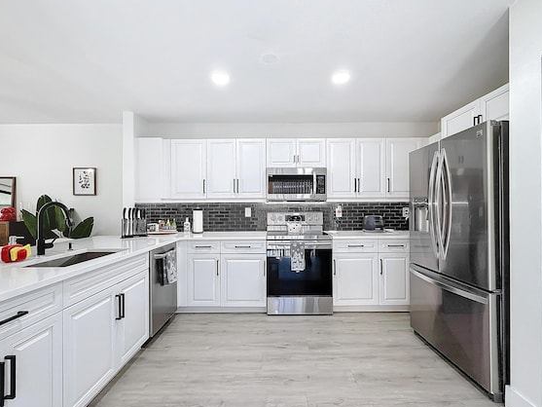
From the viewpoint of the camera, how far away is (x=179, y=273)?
432 cm

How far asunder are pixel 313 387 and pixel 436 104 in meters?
3.44

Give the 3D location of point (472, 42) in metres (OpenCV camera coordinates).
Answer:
(1.53, -1.22, 2.80)

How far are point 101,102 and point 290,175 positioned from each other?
95.2 inches

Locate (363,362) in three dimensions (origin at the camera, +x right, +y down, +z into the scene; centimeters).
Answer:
(75, 129, 293)

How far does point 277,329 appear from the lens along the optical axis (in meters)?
3.78

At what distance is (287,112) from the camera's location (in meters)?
4.60

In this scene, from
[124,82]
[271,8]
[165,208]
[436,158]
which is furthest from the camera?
[165,208]

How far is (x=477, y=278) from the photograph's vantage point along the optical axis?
2440 millimetres

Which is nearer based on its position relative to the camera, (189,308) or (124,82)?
(124,82)

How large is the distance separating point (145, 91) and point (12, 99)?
1730 millimetres

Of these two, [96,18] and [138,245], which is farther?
[138,245]

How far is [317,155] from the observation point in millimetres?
4768

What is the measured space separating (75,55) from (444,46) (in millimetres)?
2967

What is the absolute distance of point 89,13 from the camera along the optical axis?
7.95ft

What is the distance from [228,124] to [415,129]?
2.64 m

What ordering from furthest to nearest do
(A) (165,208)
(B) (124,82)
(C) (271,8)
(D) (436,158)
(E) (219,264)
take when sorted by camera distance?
(A) (165,208) → (E) (219,264) → (B) (124,82) → (D) (436,158) → (C) (271,8)

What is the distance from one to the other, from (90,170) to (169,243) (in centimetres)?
242

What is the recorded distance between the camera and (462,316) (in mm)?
2630

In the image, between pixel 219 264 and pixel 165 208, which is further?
pixel 165 208

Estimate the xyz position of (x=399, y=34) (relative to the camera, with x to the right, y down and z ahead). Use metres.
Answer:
(0.94, -1.24, 2.71)

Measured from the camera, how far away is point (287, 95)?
13.1 ft

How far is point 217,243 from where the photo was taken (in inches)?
172
